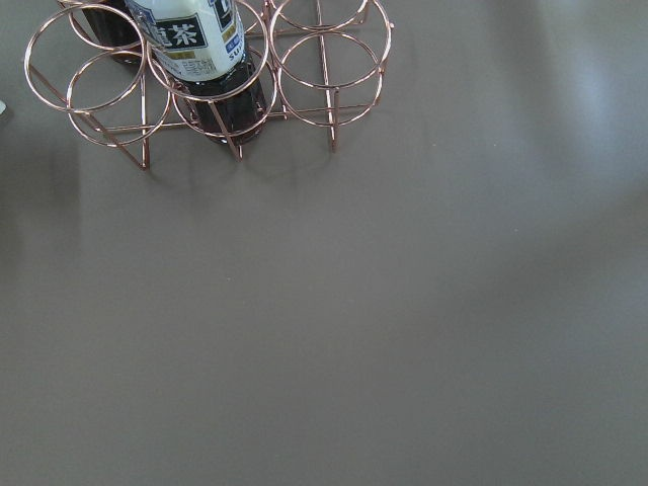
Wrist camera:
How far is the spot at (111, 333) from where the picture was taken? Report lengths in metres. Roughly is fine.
0.41 m from the camera.
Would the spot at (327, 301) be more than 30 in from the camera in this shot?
Nope.
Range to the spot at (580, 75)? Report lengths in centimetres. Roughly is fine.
Approximately 46 cm.
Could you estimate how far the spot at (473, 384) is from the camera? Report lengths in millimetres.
That's 401 mm.
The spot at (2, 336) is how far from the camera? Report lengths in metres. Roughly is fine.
Roughly 0.41 m.
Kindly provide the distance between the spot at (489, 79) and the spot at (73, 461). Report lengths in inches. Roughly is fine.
It comes to 20 in.
